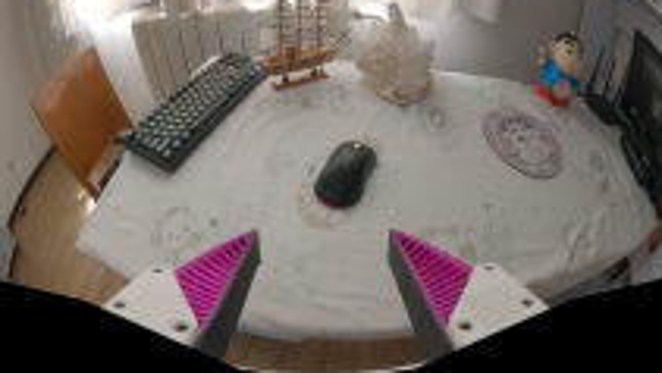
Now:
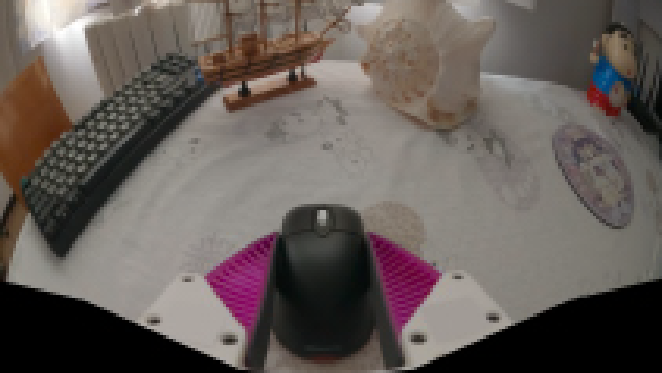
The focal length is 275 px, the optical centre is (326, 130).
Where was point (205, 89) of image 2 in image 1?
[260, 77]
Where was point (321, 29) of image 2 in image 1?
[333, 43]
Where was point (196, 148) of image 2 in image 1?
[260, 110]
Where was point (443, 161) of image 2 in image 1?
[399, 120]
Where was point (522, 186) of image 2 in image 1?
[448, 137]
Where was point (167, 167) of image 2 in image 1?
[244, 120]
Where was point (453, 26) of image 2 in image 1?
[409, 44]
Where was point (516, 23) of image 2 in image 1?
[483, 31]
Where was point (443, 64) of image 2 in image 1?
[403, 66]
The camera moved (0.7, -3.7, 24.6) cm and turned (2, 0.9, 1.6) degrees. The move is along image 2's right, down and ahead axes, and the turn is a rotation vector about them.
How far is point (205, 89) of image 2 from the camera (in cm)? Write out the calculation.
Same point in image 1: (260, 77)
Lens distortion: too large to triangulate
Depth ≈ 35.8 cm
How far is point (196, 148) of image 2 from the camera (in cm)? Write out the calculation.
Same point in image 1: (260, 110)
Lens distortion: too large to triangulate
Depth ≈ 28.5 cm
